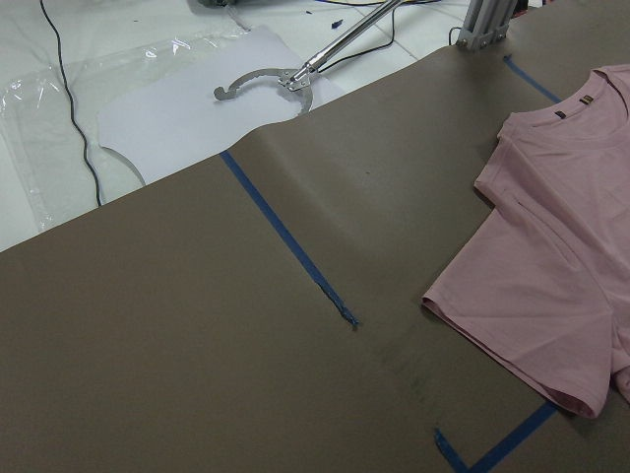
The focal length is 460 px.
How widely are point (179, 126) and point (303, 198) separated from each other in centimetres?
29.9

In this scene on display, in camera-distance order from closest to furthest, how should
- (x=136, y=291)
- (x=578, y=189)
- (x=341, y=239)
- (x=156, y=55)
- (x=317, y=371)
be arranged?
(x=317, y=371) → (x=136, y=291) → (x=341, y=239) → (x=578, y=189) → (x=156, y=55)

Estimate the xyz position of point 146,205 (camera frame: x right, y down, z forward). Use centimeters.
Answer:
(-17.8, -3.5, 48.1)

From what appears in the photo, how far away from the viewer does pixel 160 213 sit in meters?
0.476

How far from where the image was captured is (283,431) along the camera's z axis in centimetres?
37.0

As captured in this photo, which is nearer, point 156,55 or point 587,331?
point 587,331

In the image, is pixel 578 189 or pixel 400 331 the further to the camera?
pixel 578 189

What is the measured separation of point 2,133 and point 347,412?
0.645 meters

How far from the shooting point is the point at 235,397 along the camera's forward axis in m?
0.382

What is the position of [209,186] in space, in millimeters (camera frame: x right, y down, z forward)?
(-115, -57, 496)

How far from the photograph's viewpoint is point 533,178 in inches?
20.01

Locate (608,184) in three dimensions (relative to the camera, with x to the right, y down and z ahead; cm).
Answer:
(32.9, -6.1, 51.2)

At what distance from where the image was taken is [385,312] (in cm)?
42.5

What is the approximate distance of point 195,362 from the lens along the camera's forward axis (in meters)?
0.397

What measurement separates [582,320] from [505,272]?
79 mm

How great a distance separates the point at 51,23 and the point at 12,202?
15.69 inches

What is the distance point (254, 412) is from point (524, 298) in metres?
0.270

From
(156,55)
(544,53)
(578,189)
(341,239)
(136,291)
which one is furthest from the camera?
(156,55)

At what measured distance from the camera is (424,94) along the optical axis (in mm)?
583

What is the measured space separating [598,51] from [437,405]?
55.9 cm

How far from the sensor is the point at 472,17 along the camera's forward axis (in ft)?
1.950

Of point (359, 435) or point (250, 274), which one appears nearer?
point (359, 435)

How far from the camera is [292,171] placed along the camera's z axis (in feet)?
1.673
